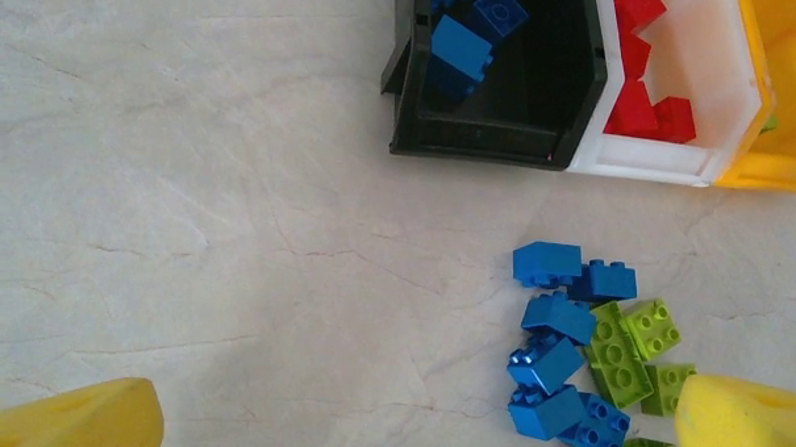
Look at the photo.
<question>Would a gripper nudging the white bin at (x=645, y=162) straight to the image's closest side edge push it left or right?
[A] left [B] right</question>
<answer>B</answer>
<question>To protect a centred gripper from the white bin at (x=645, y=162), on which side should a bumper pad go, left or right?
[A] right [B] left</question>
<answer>A</answer>
